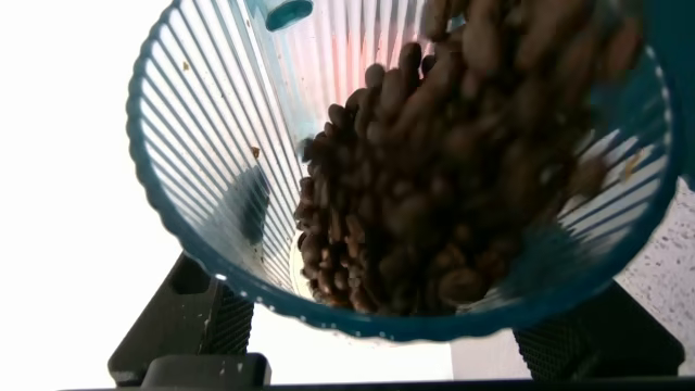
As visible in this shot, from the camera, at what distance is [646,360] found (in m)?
0.07

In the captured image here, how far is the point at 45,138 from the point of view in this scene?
40.7 centimetres

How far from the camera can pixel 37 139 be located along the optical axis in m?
0.41

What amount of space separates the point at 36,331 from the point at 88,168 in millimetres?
214

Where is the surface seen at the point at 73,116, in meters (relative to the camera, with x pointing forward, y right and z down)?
(0.412, -0.318, -0.092)

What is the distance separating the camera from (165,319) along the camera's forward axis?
0.246 ft

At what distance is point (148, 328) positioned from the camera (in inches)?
2.89

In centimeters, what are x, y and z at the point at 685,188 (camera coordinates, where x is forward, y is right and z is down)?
(16.9, 16.8, -0.3)

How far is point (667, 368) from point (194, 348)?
0.296ft

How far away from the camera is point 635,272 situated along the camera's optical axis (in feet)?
0.73

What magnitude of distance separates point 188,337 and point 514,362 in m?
0.60

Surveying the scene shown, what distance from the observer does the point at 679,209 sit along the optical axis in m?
0.18

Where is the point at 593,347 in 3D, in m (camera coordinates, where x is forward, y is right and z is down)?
(0.069, 0.050, 0.030)

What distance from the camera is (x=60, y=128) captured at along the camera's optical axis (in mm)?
410

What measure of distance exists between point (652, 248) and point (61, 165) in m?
0.56

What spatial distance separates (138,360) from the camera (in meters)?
0.07
